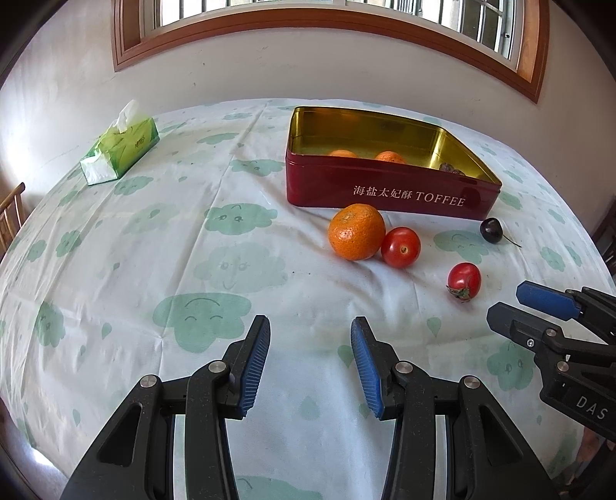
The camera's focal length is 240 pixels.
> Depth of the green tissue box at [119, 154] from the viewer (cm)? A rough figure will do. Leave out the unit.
25
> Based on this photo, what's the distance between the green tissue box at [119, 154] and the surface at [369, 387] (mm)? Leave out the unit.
410
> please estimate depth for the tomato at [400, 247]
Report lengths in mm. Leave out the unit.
155
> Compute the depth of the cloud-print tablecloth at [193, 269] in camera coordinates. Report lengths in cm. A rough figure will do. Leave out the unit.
16
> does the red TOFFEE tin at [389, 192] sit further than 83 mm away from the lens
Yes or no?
yes
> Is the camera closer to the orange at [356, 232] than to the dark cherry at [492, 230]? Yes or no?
yes
